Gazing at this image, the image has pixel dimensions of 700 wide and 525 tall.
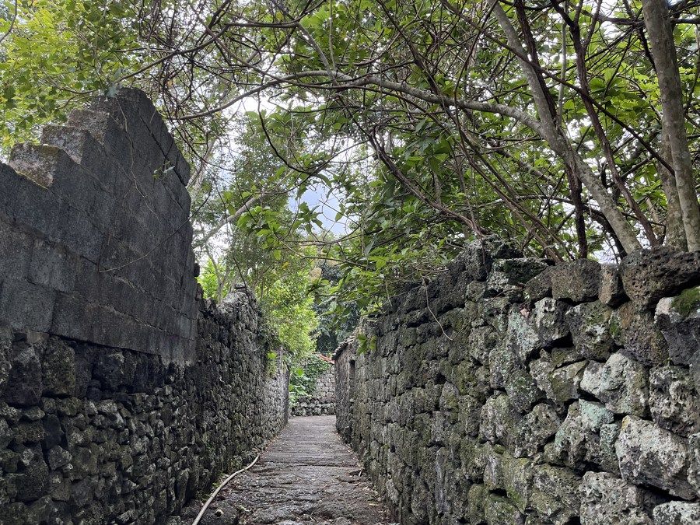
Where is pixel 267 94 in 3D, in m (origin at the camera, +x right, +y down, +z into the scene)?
(-0.65, -1.31, 4.10)

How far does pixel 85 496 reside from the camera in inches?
117

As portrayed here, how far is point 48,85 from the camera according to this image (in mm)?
4625

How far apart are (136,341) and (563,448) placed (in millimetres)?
3033

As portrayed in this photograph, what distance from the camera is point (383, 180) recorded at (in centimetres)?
439

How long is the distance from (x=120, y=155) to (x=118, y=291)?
93cm

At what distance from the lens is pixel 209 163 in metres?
3.71

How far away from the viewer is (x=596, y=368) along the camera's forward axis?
6.15ft

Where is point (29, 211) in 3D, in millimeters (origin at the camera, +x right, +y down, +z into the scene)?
(-1547, -244, 2527)

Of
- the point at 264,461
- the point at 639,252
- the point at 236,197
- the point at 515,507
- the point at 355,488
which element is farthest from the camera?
the point at 264,461

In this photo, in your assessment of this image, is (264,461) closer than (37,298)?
No

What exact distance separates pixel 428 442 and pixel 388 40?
3.13 m

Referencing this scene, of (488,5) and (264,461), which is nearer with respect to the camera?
(488,5)

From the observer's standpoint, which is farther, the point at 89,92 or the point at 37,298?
the point at 89,92

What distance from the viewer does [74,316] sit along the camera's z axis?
115 inches

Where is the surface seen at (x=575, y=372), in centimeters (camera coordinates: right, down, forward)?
(87, 43, 203)

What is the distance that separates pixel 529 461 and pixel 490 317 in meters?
0.86

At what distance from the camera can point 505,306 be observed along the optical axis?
9.29 feet

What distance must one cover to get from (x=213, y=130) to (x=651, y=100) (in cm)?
307

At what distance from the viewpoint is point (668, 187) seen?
90.9 inches

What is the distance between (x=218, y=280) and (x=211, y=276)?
120 centimetres

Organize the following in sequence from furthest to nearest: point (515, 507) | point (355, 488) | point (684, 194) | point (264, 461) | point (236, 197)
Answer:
point (264, 461), point (355, 488), point (236, 197), point (515, 507), point (684, 194)

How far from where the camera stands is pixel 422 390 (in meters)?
4.57
